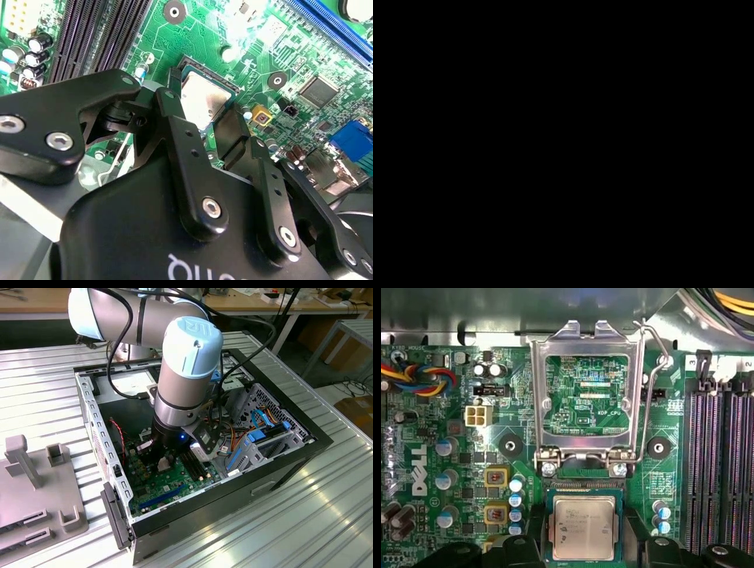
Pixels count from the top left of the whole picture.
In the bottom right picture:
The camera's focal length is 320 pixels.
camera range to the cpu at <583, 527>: 0.155 m.
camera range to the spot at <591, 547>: 0.156 m.
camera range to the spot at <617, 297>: 0.106 m.
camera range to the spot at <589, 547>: 0.156 m.
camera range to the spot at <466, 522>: 0.165 m.
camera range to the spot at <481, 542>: 0.165 m.
